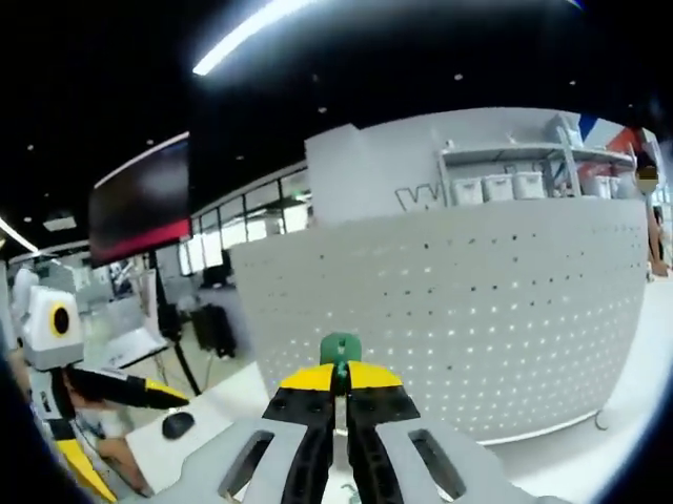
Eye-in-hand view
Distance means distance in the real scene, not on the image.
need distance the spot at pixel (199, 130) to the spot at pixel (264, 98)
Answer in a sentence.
The 3D distance between the spot at pixel (199, 130) and the spot at pixel (264, 98) comes to 948 millimeters.
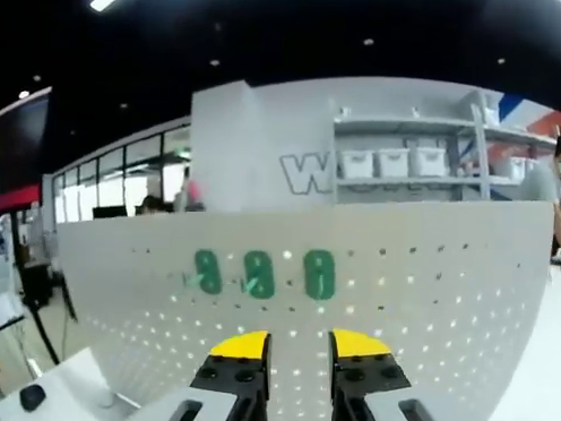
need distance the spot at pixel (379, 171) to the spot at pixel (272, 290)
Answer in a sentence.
The 3D distance between the spot at pixel (379, 171) and the spot at pixel (272, 290) comes to 2008 millimeters.
